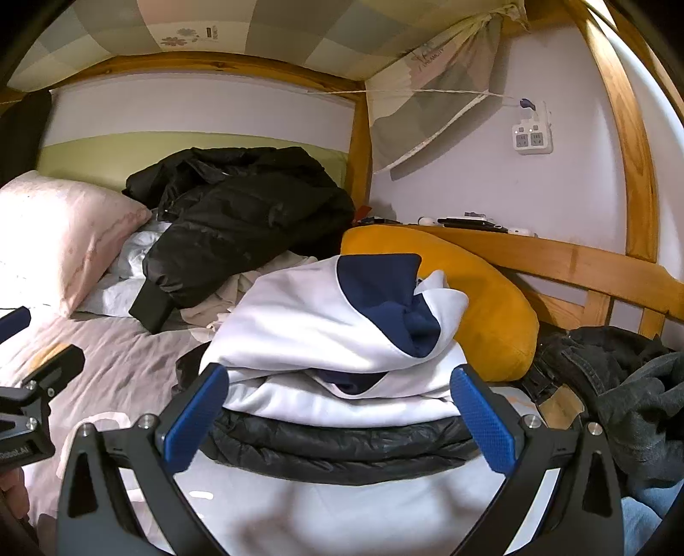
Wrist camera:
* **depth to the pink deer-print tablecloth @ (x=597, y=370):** pink deer-print tablecloth not found
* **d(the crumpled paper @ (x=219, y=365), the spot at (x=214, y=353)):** no crumpled paper visible
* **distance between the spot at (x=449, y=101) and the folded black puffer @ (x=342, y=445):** 75.9 centimeters
